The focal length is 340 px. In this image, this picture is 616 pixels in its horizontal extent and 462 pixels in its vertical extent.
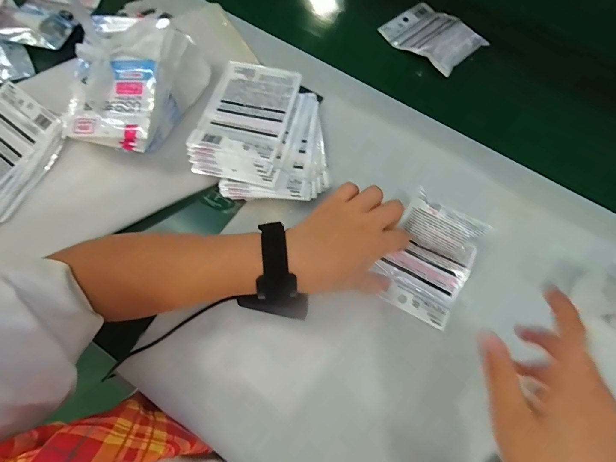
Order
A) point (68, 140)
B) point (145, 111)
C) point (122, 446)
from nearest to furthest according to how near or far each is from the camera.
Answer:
point (122, 446)
point (145, 111)
point (68, 140)

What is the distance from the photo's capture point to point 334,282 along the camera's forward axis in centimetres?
32.1

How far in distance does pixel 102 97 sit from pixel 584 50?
2.403ft

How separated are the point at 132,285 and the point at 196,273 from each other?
0.056 meters

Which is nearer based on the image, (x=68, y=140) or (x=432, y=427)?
(x=432, y=427)

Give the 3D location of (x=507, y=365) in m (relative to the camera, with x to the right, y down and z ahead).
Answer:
(0.134, 0.090, 0.228)

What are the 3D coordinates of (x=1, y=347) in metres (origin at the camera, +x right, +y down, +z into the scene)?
(-0.197, 0.075, 0.219)

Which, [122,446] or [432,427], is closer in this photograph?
[122,446]

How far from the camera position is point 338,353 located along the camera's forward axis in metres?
0.352

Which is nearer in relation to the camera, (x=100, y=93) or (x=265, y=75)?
(x=100, y=93)

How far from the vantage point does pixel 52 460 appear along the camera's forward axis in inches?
7.84

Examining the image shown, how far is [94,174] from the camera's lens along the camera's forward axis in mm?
414

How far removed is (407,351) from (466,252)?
119mm

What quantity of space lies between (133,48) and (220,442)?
0.428 m

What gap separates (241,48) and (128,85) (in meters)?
0.171

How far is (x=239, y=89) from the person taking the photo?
1.436 feet

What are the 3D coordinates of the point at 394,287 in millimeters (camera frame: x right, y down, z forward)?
(93, 61, 369)

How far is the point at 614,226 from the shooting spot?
0.417 metres

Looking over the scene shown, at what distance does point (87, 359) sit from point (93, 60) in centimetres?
33.7

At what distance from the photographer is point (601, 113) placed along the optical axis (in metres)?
0.570

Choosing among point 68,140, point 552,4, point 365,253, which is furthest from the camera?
point 552,4

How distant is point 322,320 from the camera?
359 millimetres

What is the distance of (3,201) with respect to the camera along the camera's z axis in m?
0.391
